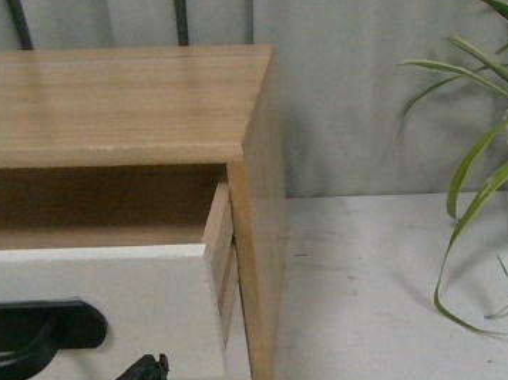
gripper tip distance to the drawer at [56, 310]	21 centimetres
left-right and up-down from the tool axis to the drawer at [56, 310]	14 centimetres left / 10 centimetres down
